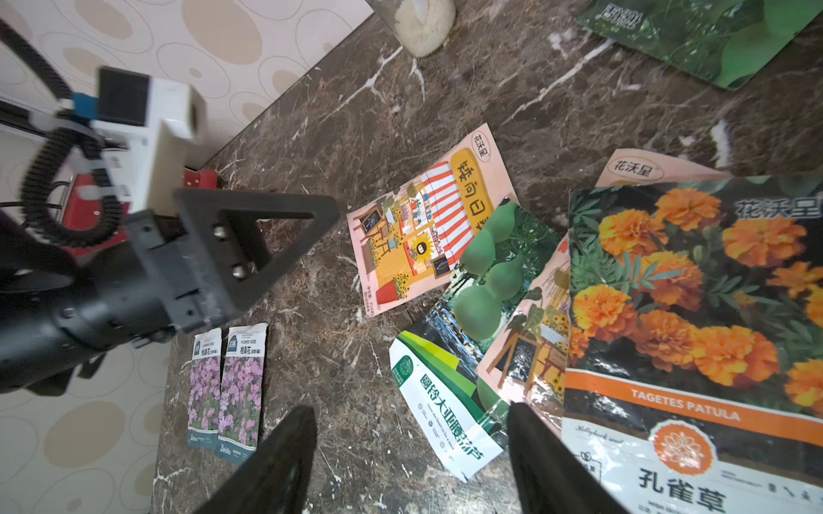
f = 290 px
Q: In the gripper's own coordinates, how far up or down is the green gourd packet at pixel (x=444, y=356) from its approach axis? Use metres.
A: Down: 0.085 metres
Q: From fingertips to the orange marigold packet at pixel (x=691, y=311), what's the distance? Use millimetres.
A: 165 millimetres
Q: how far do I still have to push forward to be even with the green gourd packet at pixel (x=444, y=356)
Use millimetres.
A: 112 millimetres
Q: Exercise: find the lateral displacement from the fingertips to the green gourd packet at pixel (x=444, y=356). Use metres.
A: Right: 0.027 metres
